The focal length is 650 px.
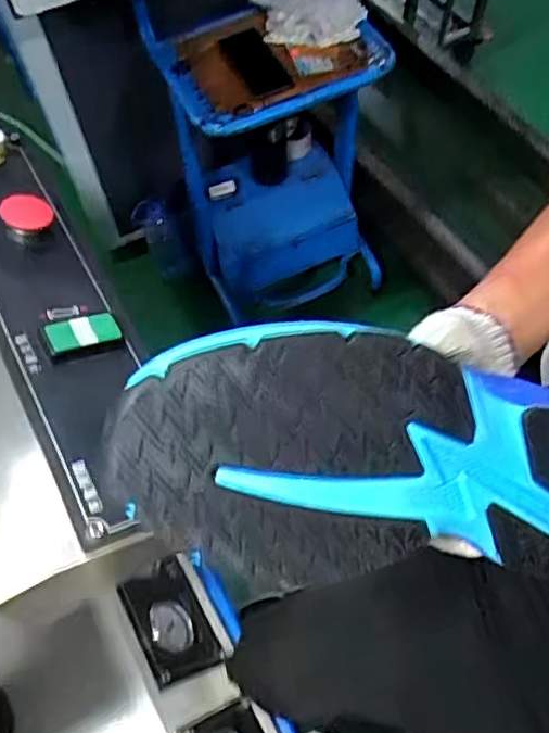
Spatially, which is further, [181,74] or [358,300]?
[358,300]

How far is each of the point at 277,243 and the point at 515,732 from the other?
1178 mm

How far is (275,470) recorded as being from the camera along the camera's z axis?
21.8 cm

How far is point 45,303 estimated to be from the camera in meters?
0.486

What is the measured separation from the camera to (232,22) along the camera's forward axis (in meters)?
1.177

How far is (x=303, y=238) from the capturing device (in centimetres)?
150.6

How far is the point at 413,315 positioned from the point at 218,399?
145.0cm

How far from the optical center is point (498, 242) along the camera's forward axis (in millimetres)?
1582

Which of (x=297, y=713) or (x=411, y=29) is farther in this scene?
(x=411, y=29)

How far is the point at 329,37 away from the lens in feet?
3.687

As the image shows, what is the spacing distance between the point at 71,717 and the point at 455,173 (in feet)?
4.544

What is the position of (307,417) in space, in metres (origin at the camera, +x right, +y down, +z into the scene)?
(0.011, 0.017, 0.214)

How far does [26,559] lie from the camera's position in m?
0.376

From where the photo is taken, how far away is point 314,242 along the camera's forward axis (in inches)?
60.16

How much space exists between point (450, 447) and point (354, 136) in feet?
4.255

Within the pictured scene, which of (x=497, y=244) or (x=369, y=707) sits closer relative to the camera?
(x=369, y=707)

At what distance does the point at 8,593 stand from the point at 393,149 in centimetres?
133.9

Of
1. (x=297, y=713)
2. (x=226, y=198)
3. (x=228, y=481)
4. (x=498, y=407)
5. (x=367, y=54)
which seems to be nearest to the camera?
(x=228, y=481)

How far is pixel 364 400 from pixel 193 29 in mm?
1108

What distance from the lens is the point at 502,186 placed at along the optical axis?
1.564 meters

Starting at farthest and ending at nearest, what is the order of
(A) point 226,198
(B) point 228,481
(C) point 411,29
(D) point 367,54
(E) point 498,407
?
(C) point 411,29 → (A) point 226,198 → (D) point 367,54 → (E) point 498,407 → (B) point 228,481

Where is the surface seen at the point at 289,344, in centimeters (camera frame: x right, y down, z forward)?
(0.5, -0.7, 20.7)

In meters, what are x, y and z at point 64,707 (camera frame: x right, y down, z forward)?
(-0.182, 0.294, 0.563)
